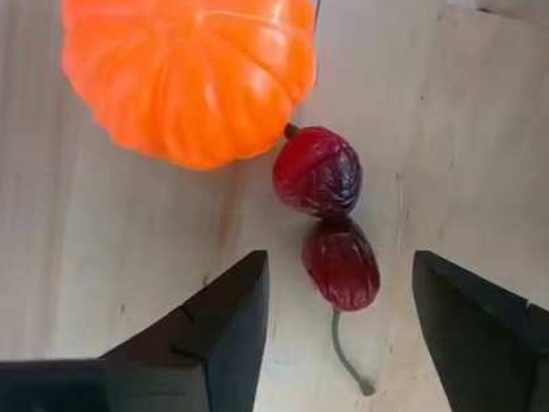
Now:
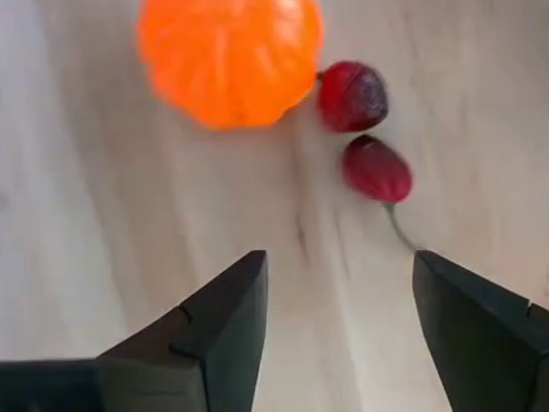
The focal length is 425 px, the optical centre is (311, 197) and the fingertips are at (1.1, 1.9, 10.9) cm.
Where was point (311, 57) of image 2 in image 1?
[282, 110]
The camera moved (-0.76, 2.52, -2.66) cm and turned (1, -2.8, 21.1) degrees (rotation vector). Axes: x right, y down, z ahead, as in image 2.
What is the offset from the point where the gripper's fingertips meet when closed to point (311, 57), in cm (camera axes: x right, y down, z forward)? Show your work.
In image 1: (282, 110)
Lens distortion: small
Without the rotation = (282, 110) rotated by (-1, 2.8, -21.1) degrees = (275, 130)
Parallax in y = 130 - 57 = 73 px
Pixels from centre = 130 - 197 = -67 px
Depth = (focal length * move down - pixels from centre * move ahead) / parallax = (425 * 2.52 - (-67) * (-2.66)) / 73 = (1071 - 178.22) / 73 = 892.78 / 73 = 12.2 cm
Right of the camera = (x - centre x) * depth / focal length = (311 - 311) * 12.2 / 425 = 0.0 cm
Down from the camera = (y - centre y) * depth / focal length = (57 - 197) * 12.2 / 425 = -4.0 cm
From the fingertips = (right, down, depth) - fingertips = (0.0, -4.0, 12.2) - (1.1, 1.9, 10.9) = (-1.1, -5.9, 1.3) cm
Would the fingertips close on that exact spot? no
